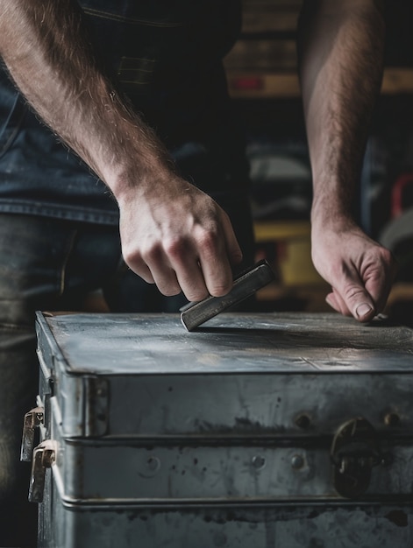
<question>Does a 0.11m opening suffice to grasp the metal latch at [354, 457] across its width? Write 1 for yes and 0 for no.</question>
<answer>1</answer>
